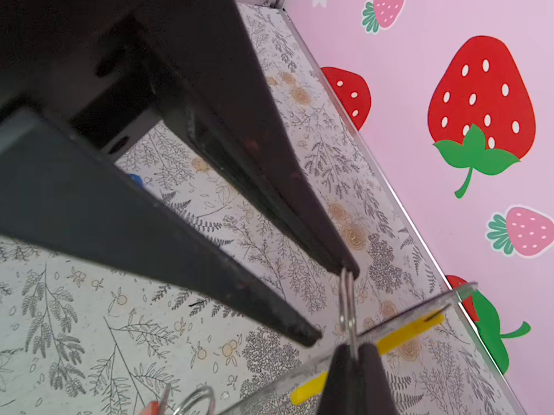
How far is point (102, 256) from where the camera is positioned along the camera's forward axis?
8.0 cm

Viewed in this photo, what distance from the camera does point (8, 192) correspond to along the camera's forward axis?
0.07 meters

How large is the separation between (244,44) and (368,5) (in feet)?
2.13

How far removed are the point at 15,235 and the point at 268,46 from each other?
69.5 centimetres

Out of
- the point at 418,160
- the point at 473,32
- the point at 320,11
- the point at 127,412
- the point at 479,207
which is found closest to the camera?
the point at 127,412

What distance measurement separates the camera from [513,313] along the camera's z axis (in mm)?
521

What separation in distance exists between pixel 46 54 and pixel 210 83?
2.7cm

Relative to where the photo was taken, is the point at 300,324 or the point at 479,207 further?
the point at 479,207

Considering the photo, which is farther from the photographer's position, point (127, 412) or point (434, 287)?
point (434, 287)

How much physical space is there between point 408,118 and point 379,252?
0.713ft

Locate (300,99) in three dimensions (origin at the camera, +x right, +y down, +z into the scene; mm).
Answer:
(44, -179, 666)

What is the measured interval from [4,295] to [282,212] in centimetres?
36.8

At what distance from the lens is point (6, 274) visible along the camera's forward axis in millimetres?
393

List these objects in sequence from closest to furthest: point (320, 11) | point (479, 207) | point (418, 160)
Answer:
point (479, 207) → point (418, 160) → point (320, 11)

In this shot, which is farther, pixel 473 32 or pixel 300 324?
pixel 473 32

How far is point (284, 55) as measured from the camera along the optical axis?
0.71m

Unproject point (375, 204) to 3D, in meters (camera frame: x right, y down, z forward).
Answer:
(0.161, -0.006, 0.606)

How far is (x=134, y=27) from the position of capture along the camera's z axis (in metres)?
0.08

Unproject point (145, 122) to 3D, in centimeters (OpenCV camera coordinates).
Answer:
(-3.9, -2.6, 13.0)

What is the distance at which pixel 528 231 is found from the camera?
0.48 m

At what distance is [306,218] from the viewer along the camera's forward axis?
95 mm

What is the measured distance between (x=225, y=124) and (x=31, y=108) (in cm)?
3.2

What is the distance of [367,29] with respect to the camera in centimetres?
64.2
